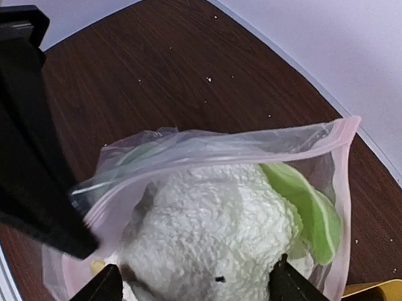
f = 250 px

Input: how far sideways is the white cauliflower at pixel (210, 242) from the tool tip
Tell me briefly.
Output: 0.5 centimeters to the right, roughly.
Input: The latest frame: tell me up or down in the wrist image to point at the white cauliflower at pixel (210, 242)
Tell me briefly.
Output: Up, in the image.
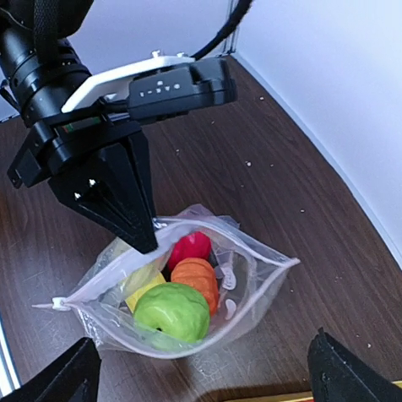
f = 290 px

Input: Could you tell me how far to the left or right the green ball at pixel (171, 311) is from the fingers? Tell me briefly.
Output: Around 2.9 centimeters to the left.
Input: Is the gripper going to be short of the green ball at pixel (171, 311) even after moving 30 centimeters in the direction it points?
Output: No
